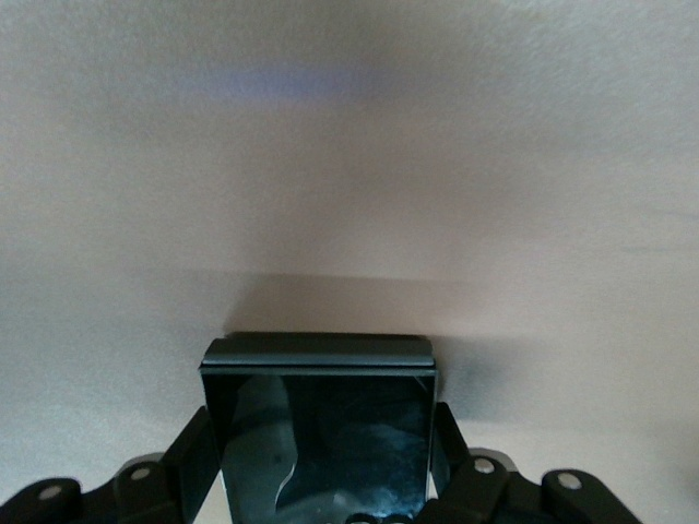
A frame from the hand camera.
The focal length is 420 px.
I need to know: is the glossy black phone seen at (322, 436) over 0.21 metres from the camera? Nope
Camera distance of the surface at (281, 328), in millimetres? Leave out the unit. 139
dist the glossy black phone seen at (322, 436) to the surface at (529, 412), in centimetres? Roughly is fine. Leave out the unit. 7
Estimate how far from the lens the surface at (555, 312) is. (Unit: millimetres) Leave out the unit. 128
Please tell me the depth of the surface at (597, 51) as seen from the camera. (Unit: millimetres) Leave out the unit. 94
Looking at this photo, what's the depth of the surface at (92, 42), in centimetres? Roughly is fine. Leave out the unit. 10
